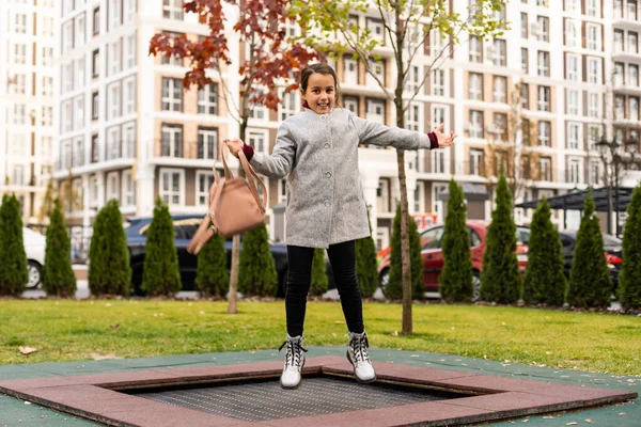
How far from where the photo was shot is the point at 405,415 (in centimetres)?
397

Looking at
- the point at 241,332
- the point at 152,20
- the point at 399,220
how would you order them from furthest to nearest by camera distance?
the point at 152,20
the point at 399,220
the point at 241,332

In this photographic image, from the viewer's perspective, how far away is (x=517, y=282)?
47.5 ft

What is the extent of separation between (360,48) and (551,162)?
50857mm

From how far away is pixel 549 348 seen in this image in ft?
24.8

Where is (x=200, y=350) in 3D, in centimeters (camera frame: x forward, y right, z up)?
(735, -99, -113)

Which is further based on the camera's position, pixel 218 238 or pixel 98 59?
pixel 98 59

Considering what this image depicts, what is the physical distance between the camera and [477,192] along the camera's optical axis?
2934 centimetres

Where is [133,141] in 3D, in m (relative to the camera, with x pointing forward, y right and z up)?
(46.81, -9.80, 3.77)

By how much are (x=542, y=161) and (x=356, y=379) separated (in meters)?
55.1

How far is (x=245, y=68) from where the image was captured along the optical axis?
40.8 feet

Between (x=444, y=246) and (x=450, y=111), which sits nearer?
(x=444, y=246)

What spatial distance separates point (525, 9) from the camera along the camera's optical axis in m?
54.2

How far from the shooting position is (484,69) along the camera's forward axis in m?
55.6

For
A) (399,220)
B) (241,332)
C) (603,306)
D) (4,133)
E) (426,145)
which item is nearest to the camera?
(426,145)

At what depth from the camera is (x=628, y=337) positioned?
28.3 ft

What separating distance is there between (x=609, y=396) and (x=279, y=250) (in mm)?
12335

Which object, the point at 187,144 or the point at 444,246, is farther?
the point at 187,144

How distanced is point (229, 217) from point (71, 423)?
140 centimetres

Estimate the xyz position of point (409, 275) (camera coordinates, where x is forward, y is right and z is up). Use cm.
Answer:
(893, 89, -62)

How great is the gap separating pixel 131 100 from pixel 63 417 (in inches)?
1739

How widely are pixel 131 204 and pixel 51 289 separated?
3264cm

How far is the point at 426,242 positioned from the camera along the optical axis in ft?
54.3
